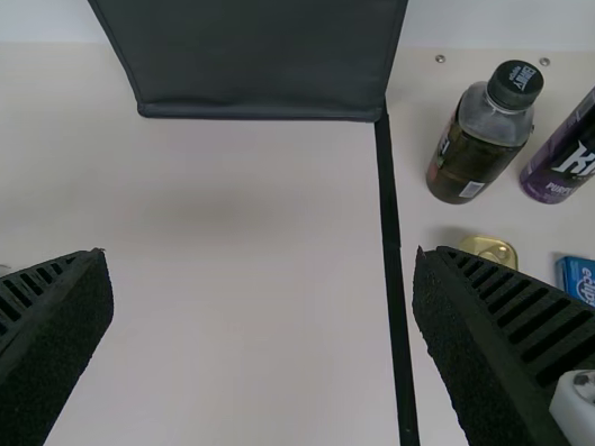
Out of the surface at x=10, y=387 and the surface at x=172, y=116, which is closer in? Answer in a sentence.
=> The nearer to the camera, of the surface at x=10, y=387 and the surface at x=172, y=116, is the surface at x=10, y=387.
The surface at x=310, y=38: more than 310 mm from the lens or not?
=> yes
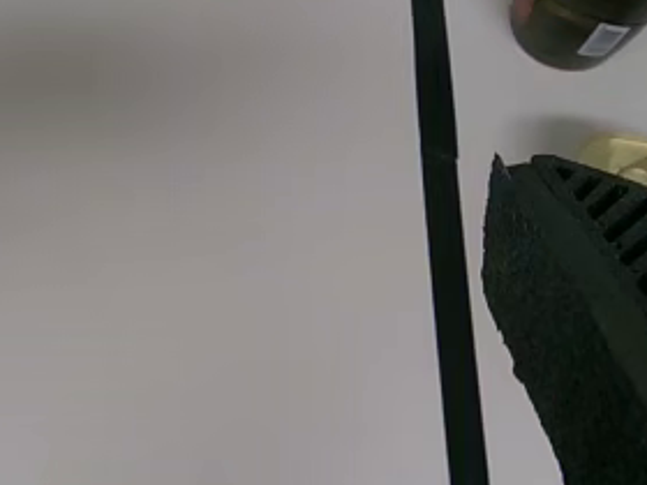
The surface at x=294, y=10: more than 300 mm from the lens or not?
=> yes
